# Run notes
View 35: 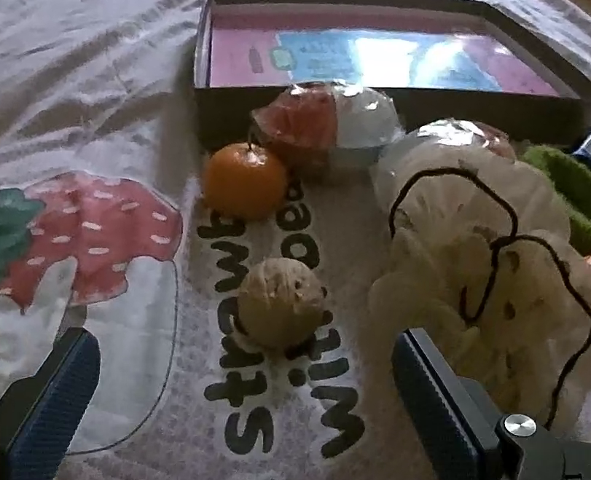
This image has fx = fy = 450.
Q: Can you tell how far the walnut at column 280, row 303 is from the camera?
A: Depth: 15.8 centimeters.
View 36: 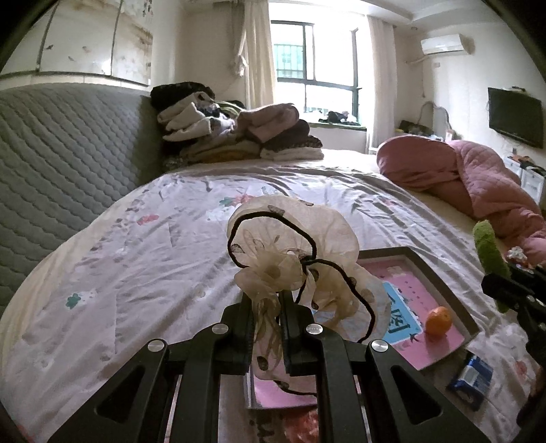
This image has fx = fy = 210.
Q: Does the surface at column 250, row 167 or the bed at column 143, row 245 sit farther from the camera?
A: The surface at column 250, row 167 is the more distant one.
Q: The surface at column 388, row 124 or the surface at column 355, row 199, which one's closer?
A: It looks like the surface at column 355, row 199 is nearer.
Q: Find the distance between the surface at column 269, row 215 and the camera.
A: Roughly 9.4 centimeters from the viewpoint.
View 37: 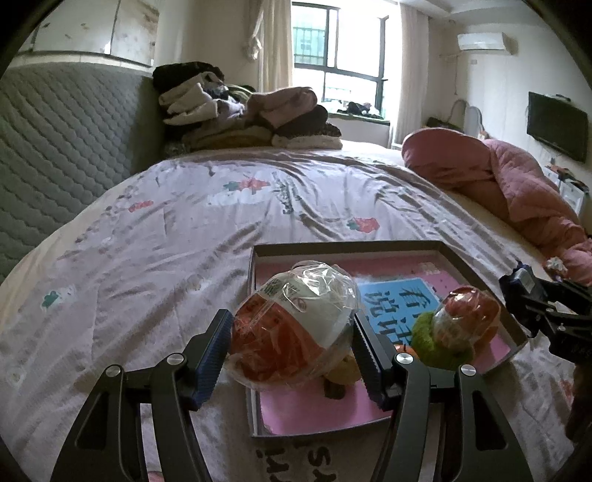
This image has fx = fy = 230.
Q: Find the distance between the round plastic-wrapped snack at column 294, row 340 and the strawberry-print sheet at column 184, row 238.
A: Around 31.2 centimeters, point to point.
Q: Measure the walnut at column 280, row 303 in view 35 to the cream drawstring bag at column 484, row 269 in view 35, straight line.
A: My estimate is 7.4 centimeters.
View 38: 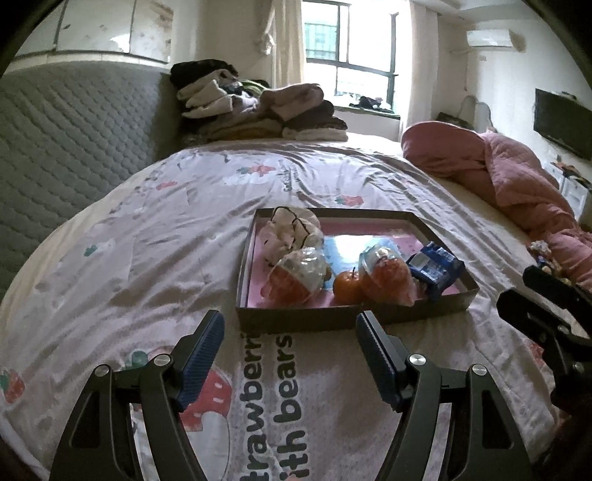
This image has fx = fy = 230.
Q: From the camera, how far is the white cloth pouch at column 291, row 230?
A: The camera is 30.5 centimeters from the white cloth pouch at column 291, row 230.
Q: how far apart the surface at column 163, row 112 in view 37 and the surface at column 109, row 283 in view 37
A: About 116.6 centimeters, straight-line.
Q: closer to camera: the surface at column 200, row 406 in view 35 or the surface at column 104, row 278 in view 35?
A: Closer: the surface at column 200, row 406 in view 35
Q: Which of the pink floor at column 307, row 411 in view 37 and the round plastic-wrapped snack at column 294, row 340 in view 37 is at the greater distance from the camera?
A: The pink floor is the more distant one.
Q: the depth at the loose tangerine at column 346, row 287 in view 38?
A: Somewhere near 24.1 centimeters.
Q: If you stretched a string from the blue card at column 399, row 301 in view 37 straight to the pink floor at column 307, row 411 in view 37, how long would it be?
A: approx 17.0 centimeters
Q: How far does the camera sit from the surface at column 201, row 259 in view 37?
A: Depth: 29.6 centimeters.
